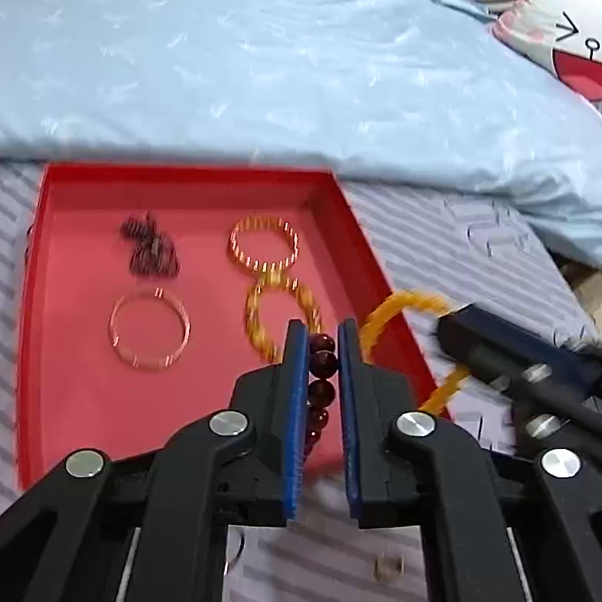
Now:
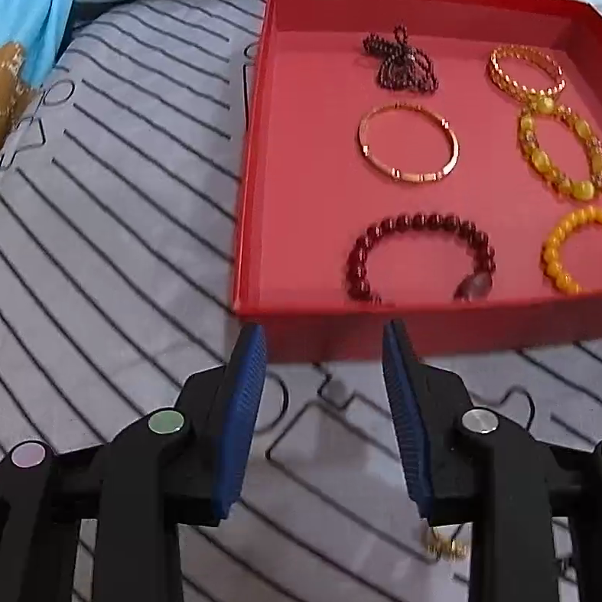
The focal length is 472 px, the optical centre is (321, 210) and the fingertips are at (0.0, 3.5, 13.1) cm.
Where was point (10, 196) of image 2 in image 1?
out of view
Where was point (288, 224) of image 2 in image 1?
[56, 405]
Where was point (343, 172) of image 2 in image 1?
[98, 356]
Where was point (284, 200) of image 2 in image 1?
[52, 385]
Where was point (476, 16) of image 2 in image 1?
[223, 192]
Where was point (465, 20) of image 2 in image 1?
[213, 196]
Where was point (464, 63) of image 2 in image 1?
[209, 239]
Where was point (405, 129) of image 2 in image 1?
[146, 317]
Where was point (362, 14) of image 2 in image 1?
[124, 195]
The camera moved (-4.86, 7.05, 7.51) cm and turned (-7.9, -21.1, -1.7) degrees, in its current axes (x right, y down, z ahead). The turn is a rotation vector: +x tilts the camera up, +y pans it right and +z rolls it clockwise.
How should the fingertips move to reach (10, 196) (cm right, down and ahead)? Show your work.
Same point in image 1: out of view, so can't triangulate
Depth by eye ≈ 21.3 cm
Right of the camera ≈ -16.7 cm
Down from the camera ≈ -0.7 cm
From the fingertips = (right, down, depth) - fingertips = (-16.7, -0.7, 21.3) - (0.0, 3.5, 13.1) = (-16.7, -4.2, 8.2) cm
Between the fingers? no
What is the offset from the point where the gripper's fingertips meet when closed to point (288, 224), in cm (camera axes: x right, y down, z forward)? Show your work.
Same point in image 1: (56, 405)
Lens distortion: too large to triangulate
Depth by eye ≈ 21.0 cm
Right of the camera = (x - centre x) × depth / focal length = (288 - 321) × 21.0 / 472 = -1.5 cm
Down from the camera = (y - centre y) × depth / focal length = (224 - 210) × 21.0 / 472 = 0.6 cm
From the fingertips = (right, down, depth) - fingertips = (-1.5, 0.6, 21.0) - (0.0, 3.5, 13.1) = (-1.5, -2.9, 7.9) cm
Between the fingers? no
